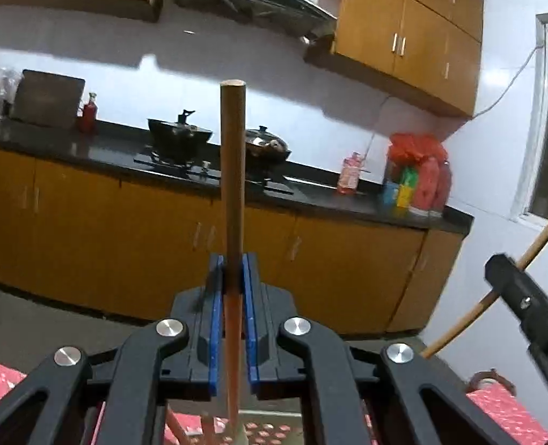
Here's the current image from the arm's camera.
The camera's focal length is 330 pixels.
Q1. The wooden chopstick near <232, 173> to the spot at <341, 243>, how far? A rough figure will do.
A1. About 1.5 m.

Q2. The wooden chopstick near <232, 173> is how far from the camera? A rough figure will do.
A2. About 0.1 m.

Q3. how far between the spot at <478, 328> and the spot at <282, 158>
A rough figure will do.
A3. About 1.5 m.

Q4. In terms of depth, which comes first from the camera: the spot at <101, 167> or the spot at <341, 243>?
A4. The spot at <101, 167>.

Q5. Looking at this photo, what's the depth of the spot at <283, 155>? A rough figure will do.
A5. About 1.6 m.

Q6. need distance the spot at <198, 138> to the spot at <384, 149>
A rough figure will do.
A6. About 1.3 m.

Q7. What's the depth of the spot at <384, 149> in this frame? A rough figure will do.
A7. About 2.1 m.

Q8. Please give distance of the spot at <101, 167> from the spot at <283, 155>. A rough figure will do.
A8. About 0.8 m.

